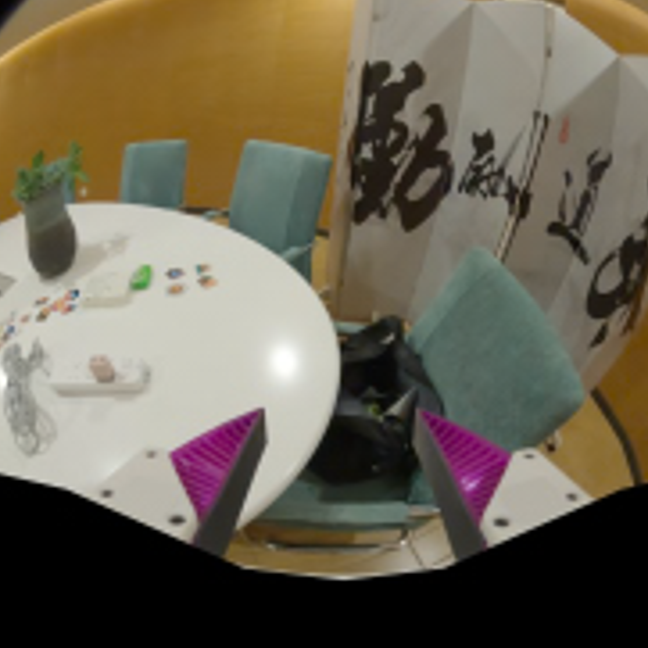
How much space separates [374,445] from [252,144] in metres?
1.303

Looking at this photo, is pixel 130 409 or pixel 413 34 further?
pixel 413 34

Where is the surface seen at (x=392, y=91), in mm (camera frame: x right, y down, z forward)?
(254, -903, 953)

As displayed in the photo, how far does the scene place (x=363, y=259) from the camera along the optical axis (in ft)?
4.967

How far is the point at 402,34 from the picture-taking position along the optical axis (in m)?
0.765

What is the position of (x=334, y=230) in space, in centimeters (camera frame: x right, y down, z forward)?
(5.3, -48.5, 158.9)

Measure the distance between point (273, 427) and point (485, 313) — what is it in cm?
47.4

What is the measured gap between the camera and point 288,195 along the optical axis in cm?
119.4

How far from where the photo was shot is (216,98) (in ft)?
6.587

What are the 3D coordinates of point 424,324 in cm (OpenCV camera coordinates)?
(26.6, 0.3, 80.8)

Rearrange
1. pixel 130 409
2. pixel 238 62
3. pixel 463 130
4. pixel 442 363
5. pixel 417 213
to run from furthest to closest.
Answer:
1. pixel 238 62
2. pixel 417 213
3. pixel 463 130
4. pixel 442 363
5. pixel 130 409

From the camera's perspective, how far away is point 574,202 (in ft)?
2.781

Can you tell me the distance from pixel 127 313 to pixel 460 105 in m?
1.404

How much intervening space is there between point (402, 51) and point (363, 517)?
145.1 cm

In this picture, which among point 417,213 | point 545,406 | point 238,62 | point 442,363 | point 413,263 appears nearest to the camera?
point 545,406

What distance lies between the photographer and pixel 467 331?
638 mm

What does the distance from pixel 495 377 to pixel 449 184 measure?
1044 millimetres

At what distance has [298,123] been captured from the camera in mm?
2097

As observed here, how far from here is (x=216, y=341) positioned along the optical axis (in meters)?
0.610

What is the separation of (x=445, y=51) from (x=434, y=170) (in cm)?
56.0

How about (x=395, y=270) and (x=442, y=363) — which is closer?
(x=442, y=363)

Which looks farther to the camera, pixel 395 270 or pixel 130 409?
pixel 395 270

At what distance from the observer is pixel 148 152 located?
133.0 cm
